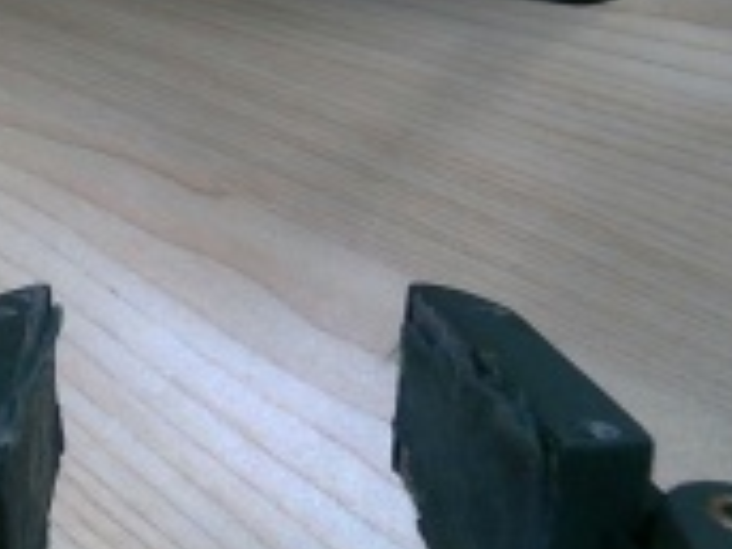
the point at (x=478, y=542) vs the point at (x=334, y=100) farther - the point at (x=334, y=100)
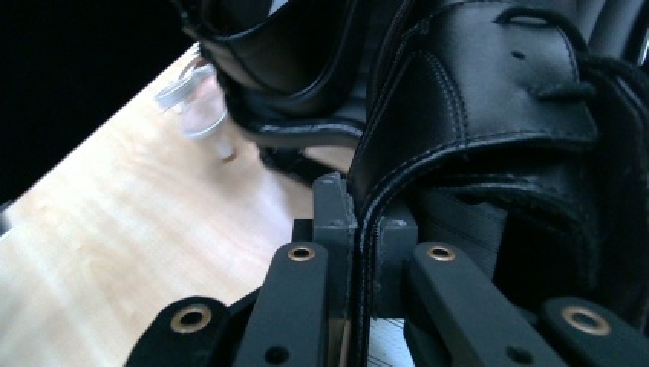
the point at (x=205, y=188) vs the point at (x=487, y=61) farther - the point at (x=205, y=188)
